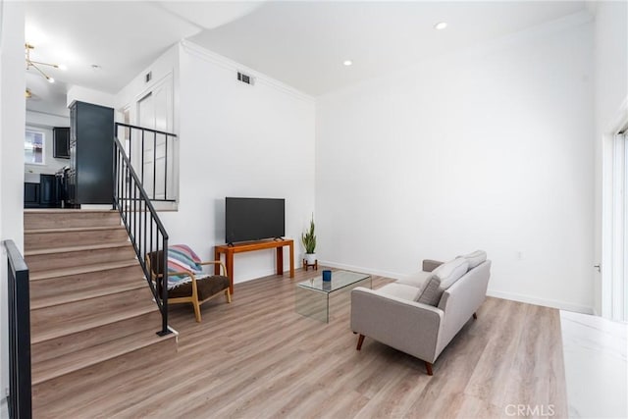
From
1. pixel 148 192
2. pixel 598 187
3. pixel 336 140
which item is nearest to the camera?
pixel 598 187

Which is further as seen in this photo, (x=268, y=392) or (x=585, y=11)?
(x=585, y=11)

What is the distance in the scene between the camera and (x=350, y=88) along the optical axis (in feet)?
18.2

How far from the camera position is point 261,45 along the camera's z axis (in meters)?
4.14

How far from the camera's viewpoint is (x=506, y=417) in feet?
5.84

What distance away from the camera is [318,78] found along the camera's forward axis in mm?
5250

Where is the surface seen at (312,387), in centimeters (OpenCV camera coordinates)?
(-1, 129, 206)

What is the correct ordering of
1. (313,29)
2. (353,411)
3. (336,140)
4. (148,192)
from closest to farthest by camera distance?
(353,411) < (313,29) < (148,192) < (336,140)

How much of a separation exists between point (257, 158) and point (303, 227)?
1.75 metres

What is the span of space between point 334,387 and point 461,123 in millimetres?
3981

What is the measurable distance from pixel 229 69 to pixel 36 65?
3323 millimetres

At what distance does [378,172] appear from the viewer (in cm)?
520

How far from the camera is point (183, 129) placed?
4.14 m

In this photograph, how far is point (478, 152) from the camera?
13.5 ft

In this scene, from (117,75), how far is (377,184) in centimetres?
521

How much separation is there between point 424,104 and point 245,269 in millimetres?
4055

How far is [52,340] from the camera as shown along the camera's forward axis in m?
2.14

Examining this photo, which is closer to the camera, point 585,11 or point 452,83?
point 585,11

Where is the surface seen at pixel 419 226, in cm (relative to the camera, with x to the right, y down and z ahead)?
(174, 28, 469)

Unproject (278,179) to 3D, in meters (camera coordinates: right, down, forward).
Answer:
(-0.69, -0.58, 5.46)

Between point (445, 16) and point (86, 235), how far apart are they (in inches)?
187

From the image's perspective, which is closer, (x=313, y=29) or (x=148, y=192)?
(x=313, y=29)

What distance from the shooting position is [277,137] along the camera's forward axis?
5430 mm
